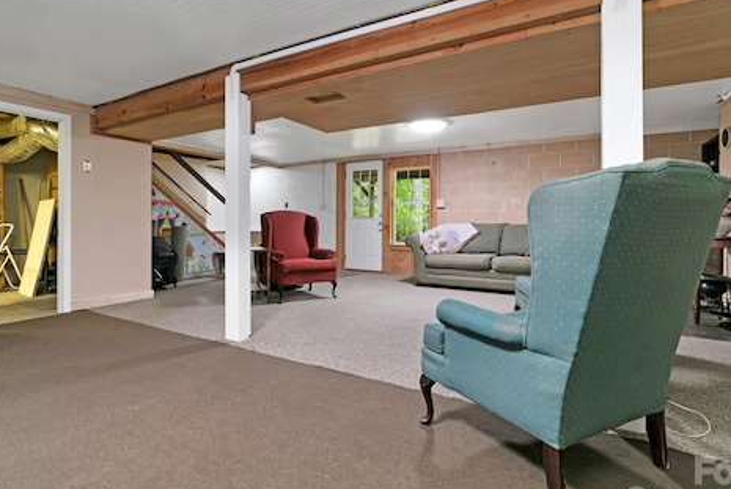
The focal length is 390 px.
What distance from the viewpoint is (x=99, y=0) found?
84.3 inches

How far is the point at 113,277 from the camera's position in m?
4.55

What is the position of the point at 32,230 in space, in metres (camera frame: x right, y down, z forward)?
(-5.01, -0.23, 5.74)

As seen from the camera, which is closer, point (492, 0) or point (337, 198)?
point (492, 0)

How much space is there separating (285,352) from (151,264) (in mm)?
3240

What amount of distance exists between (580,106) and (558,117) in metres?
0.48

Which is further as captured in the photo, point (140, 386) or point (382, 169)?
point (382, 169)

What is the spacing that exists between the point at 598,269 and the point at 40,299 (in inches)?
236

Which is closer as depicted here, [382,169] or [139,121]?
[139,121]

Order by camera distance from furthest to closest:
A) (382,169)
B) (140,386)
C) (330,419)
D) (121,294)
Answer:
(382,169)
(121,294)
(140,386)
(330,419)

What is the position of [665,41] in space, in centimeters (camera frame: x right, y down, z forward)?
(167, -113, 215)

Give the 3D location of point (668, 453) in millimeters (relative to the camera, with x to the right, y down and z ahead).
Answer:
(1221, 832, 1702)

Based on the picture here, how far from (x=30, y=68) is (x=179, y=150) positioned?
354 centimetres

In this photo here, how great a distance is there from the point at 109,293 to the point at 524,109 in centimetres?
519

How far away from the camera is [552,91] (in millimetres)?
3039

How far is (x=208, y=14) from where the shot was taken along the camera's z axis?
230cm

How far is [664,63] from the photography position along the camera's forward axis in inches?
97.0

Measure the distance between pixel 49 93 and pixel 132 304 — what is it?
240 centimetres

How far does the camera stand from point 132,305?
4.46 m

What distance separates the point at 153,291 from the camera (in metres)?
5.10

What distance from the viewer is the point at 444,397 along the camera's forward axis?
2.21 meters

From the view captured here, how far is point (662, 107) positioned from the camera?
434cm

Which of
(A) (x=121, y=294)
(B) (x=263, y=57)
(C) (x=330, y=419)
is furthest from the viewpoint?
(A) (x=121, y=294)
